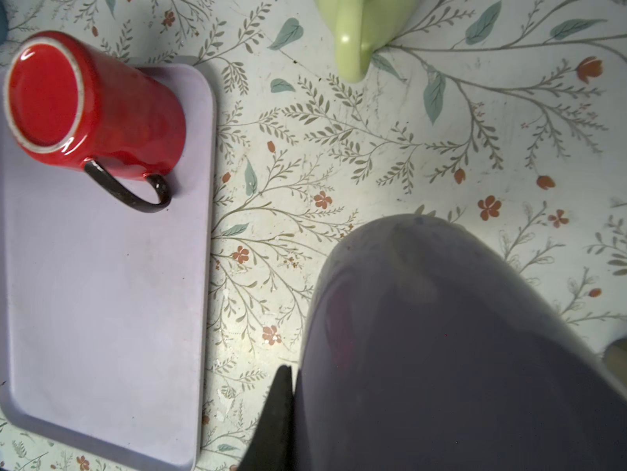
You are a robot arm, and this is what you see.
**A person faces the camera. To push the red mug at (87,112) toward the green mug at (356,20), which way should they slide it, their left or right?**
left

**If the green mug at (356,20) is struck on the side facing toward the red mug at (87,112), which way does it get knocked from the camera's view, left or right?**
right

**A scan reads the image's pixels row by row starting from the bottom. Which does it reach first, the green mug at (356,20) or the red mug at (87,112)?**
the red mug

